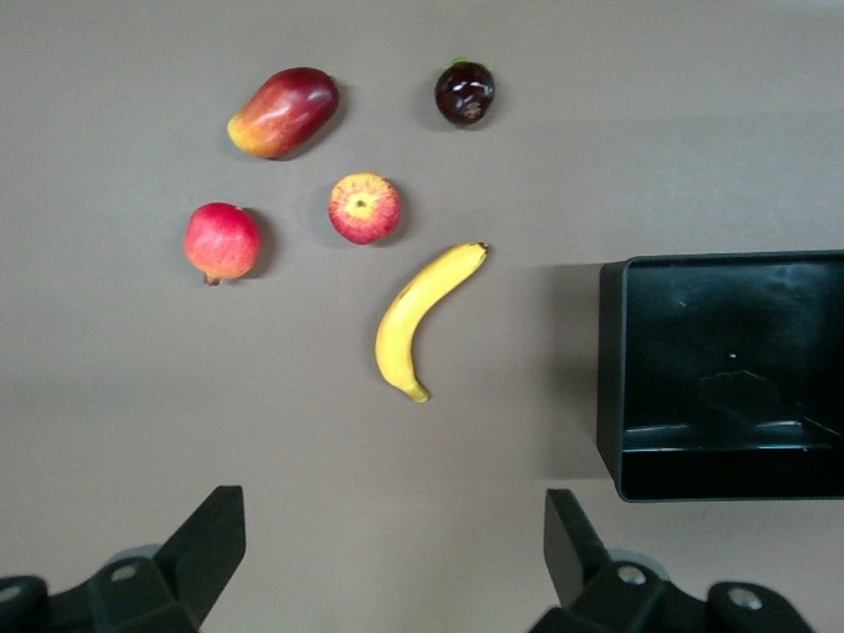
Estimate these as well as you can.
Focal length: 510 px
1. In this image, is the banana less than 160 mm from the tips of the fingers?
No
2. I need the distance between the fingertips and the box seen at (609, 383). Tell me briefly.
Roughly 413 mm.
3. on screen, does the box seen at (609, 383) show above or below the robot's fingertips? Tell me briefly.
In the photo, the box seen at (609, 383) is above the robot's fingertips.
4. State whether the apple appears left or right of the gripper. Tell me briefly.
Confirmed: left.
